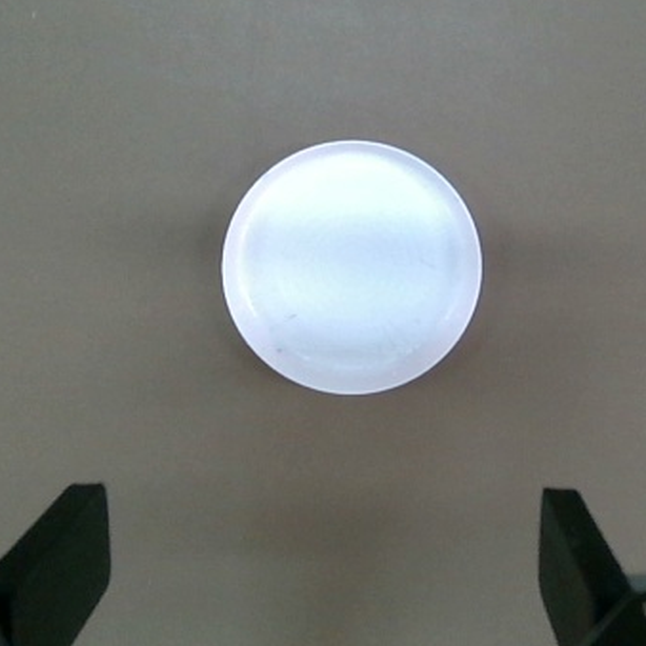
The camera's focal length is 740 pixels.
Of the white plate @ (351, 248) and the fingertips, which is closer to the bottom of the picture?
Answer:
The fingertips are closer to the bottom edge than the white plate @ (351, 248).
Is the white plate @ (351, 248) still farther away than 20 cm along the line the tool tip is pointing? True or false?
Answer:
true
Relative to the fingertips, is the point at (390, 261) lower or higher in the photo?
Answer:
In the photo, the point at (390, 261) appears higher than the fingertips.
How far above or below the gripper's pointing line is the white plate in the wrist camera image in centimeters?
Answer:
Just 0.8 cm up.
